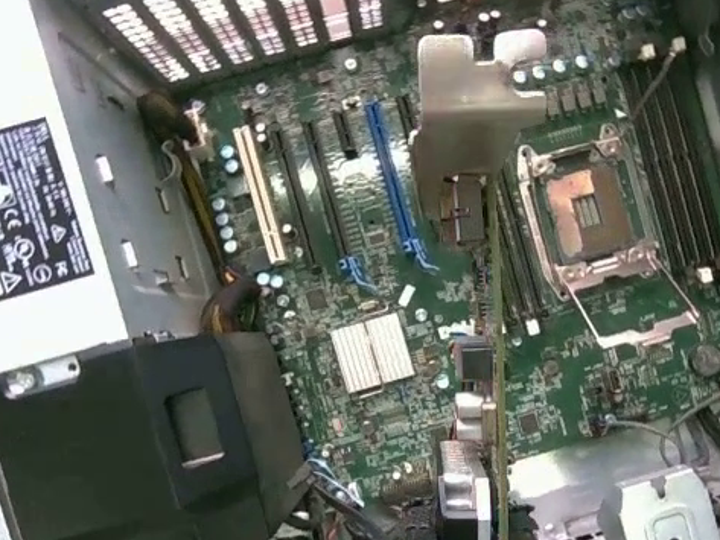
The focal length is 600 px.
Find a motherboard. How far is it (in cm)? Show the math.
Location: (390, 355)
Endpoints: (419, 5), (533, 454)
Span in pixels = √((533 - 419)² + (454 - 5)²) = 463 px
Actual span ≈ 29.5 cm
Distance from the camera = focal length · actual span / span in pixels = 600 · 29.5 / 463 = 38.2 cm
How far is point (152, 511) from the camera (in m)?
0.238
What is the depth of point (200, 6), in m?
0.298
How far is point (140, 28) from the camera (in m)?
0.302
